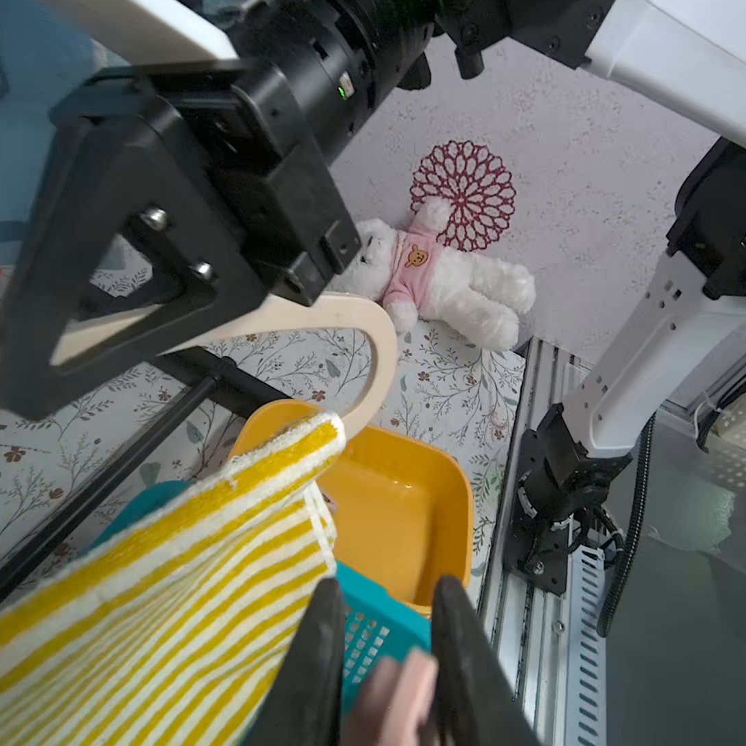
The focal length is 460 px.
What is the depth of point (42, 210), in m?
0.12
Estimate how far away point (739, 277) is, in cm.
29.4
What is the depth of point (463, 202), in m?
0.72
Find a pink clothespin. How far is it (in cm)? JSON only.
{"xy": [402, 693], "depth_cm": 6.9}
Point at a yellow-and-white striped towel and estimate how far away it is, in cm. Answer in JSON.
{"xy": [126, 608], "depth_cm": 17.6}
